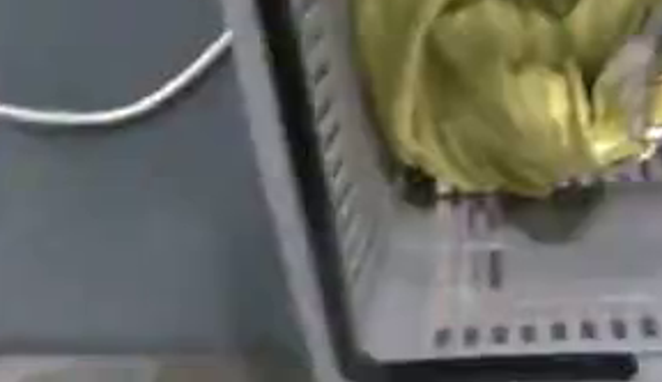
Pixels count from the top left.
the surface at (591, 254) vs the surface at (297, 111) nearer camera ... The surface at (297, 111).
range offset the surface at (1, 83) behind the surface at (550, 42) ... 12 inches.
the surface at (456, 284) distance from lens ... 21 inches.
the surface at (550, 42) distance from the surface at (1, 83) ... 22 inches.
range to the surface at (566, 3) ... 20 inches.
